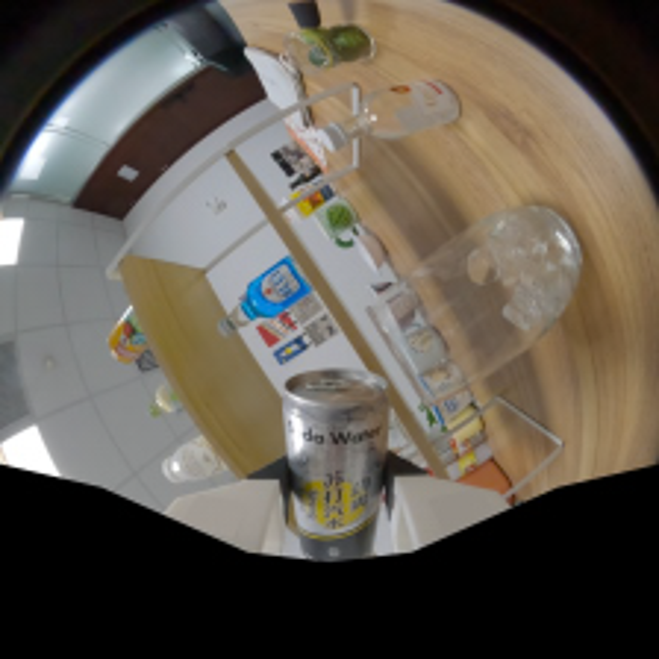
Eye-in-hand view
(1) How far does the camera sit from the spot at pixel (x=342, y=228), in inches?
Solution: 23.9 inches
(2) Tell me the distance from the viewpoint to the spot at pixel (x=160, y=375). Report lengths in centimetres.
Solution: 189.3 centimetres
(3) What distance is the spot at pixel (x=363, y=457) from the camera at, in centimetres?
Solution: 9.5 centimetres
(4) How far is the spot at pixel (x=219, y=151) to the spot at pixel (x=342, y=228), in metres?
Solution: 0.457 metres
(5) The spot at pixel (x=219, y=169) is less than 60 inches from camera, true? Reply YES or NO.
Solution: NO
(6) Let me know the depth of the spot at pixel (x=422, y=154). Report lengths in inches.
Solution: 7.5 inches
